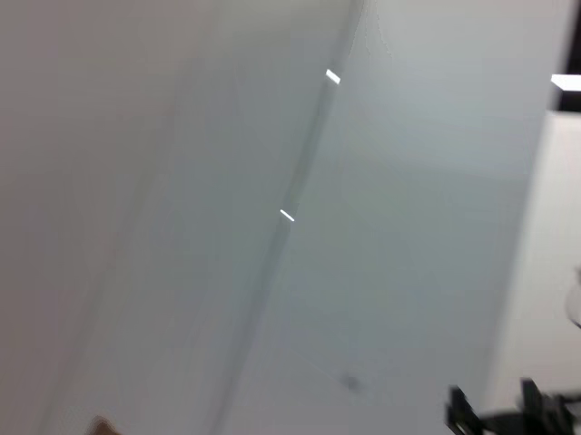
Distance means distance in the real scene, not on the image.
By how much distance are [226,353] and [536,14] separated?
2.191 ft

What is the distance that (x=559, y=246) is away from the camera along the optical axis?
1.486 m

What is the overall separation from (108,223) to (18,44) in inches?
7.18

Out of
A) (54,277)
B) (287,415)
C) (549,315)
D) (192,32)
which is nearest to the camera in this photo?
(54,277)

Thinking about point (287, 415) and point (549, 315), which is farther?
point (549, 315)

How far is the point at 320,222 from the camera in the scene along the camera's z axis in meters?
0.800

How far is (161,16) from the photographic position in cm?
56.7

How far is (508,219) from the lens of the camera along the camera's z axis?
803 millimetres

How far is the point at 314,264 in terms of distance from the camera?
2.592 feet

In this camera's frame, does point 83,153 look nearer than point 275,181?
Yes

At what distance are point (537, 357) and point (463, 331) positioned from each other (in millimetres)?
782

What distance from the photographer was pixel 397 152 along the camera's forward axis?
811mm

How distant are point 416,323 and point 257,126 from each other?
34.8 cm

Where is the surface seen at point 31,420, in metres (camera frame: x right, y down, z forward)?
(-0.237, 0.188, 0.522)

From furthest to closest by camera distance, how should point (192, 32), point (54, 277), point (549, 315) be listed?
point (549, 315)
point (192, 32)
point (54, 277)

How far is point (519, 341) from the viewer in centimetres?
143.3

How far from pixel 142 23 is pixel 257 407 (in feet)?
1.667

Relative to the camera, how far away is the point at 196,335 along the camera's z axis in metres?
0.698

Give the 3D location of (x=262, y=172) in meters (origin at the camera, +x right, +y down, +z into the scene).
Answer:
(-0.029, -0.064, 0.746)

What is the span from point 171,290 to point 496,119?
523 millimetres

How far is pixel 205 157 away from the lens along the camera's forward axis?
2.143 ft

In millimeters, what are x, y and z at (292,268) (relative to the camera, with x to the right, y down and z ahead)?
(12, 70, 790)
